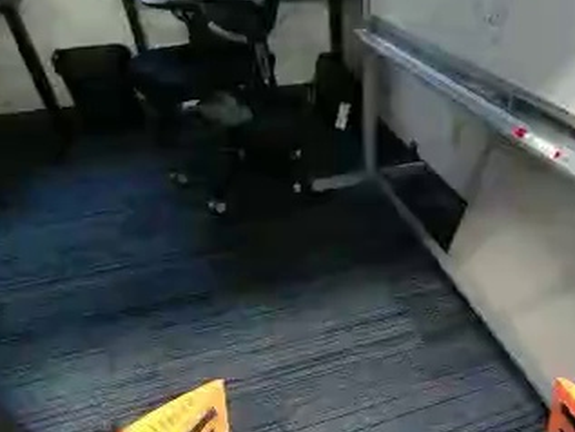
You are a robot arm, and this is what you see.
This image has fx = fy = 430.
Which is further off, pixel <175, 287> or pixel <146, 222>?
pixel <146, 222>
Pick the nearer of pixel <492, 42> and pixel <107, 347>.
pixel <492, 42>
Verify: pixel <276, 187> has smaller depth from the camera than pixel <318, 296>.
nope
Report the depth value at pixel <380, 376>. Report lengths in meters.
1.15 meters
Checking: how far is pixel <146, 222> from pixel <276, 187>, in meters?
0.58 meters
